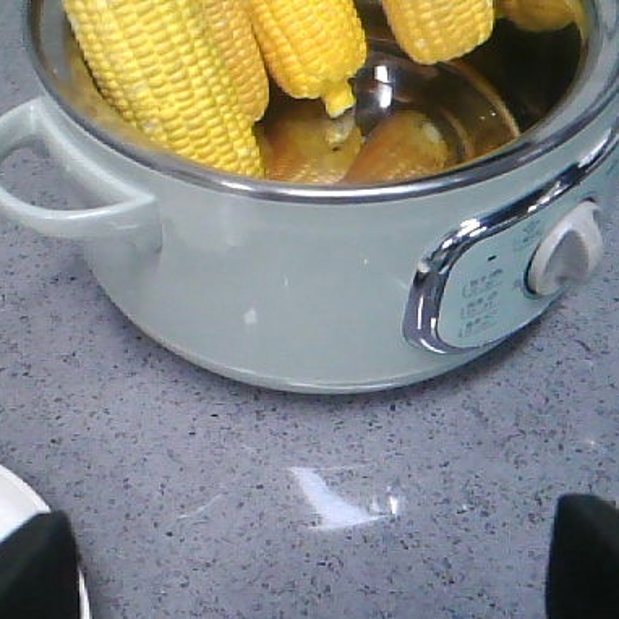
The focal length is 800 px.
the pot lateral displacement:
left: 0.3 centimetres
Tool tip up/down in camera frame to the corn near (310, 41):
up
